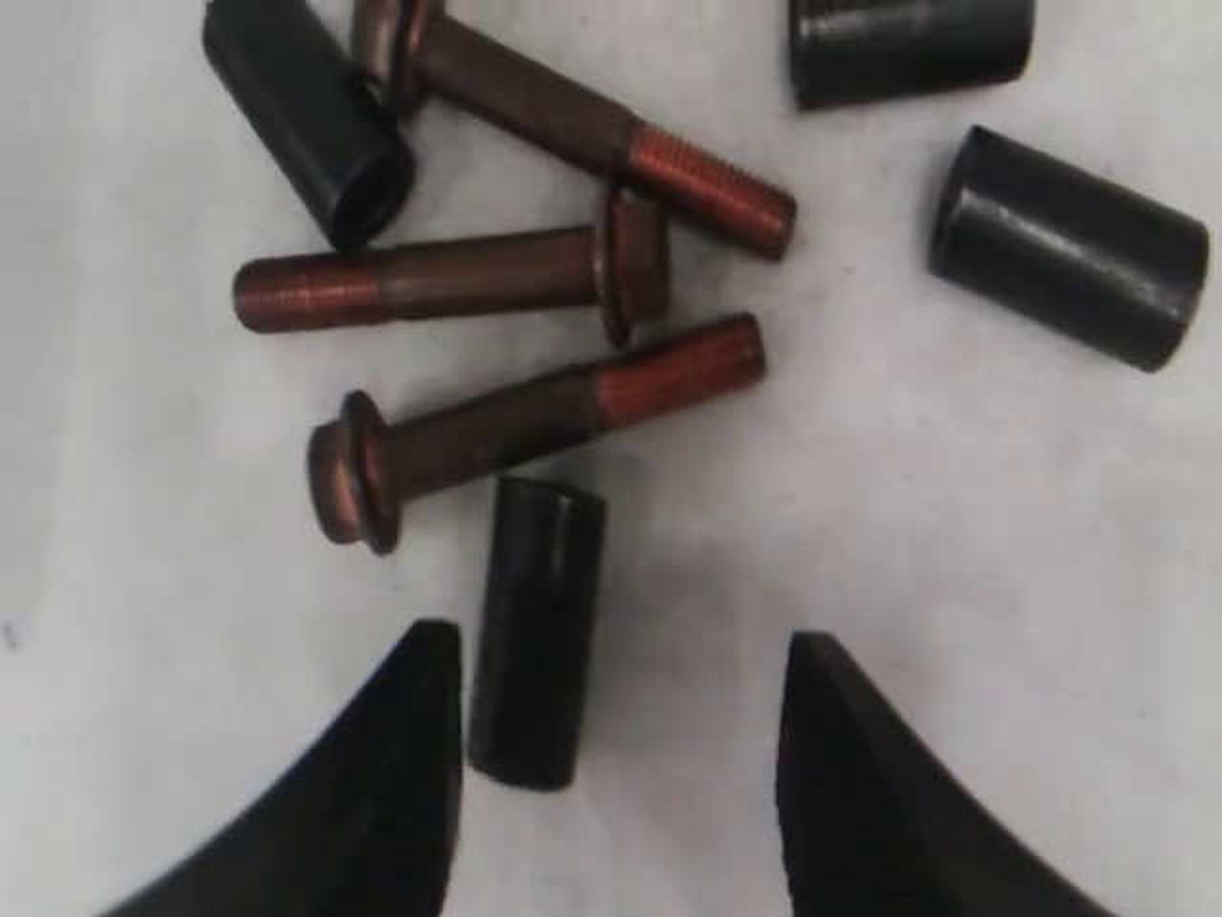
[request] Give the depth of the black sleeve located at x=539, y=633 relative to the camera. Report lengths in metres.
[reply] 0.139
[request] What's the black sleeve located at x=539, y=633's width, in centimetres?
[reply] 1.7
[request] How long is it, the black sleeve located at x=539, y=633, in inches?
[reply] 1.8
